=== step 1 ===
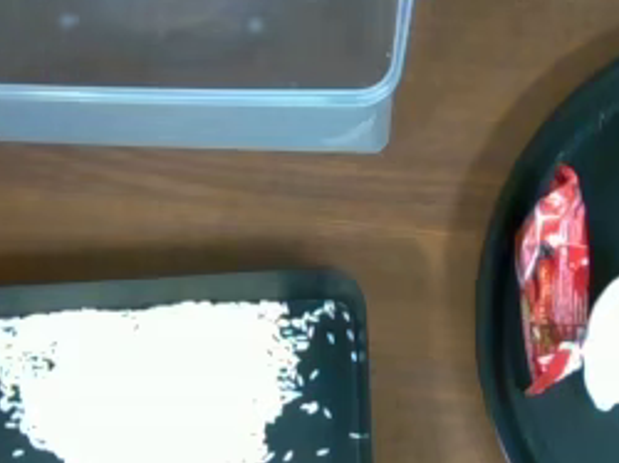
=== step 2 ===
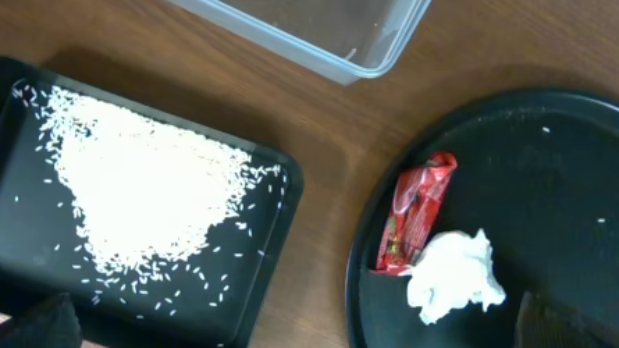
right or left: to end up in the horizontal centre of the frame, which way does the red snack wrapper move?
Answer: left
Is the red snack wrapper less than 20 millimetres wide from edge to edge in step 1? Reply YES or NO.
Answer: NO
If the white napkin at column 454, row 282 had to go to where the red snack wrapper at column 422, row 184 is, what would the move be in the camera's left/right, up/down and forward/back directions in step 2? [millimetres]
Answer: left: 27 / up: 80 / back: 1
